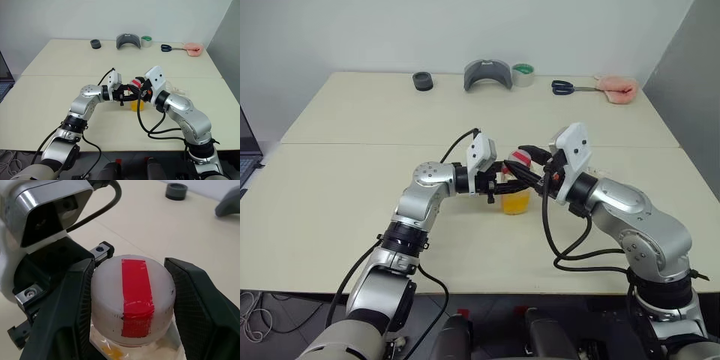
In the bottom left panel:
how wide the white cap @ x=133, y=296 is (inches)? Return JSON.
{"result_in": 1.3}
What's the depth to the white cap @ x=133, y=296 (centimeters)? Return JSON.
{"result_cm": 7.9}
